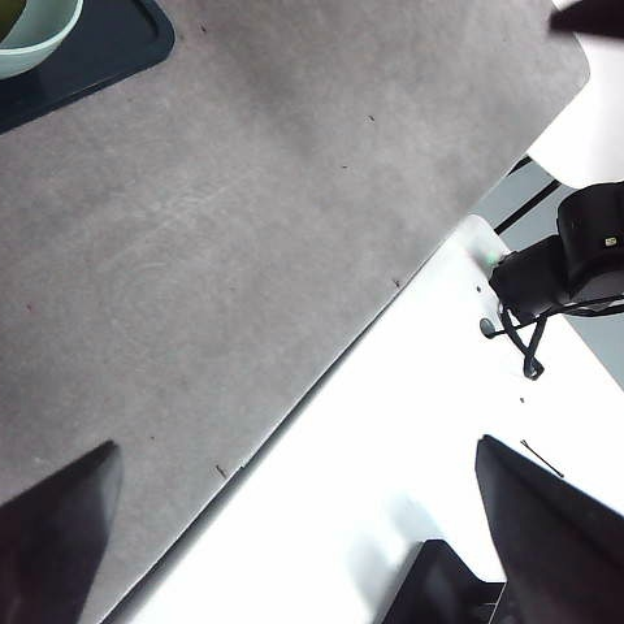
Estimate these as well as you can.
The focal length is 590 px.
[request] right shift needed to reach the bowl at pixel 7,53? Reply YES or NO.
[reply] NO.
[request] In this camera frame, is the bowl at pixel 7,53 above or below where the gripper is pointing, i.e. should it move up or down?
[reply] Up.
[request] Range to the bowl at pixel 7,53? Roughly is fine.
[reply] About 0.30 m.
